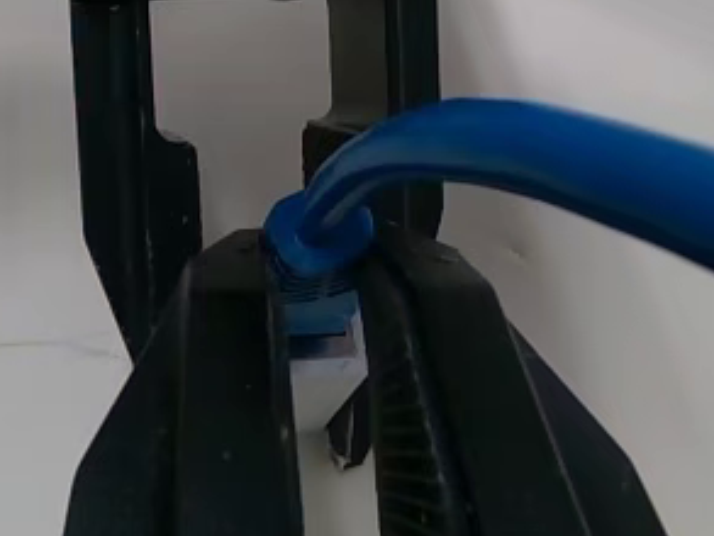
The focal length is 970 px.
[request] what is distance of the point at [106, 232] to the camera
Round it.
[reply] 12cm
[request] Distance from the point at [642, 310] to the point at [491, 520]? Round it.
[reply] 12cm
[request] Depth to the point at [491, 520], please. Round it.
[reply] 6cm
